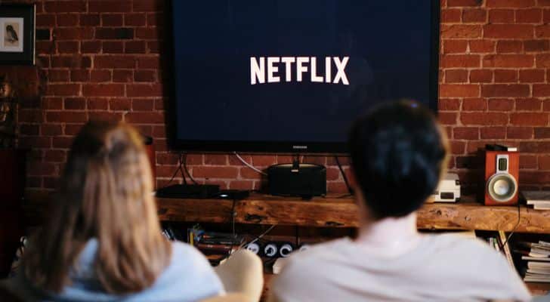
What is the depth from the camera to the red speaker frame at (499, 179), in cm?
337.1
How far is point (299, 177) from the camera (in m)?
3.590
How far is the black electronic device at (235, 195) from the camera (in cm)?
364.6
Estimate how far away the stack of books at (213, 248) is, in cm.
370.9
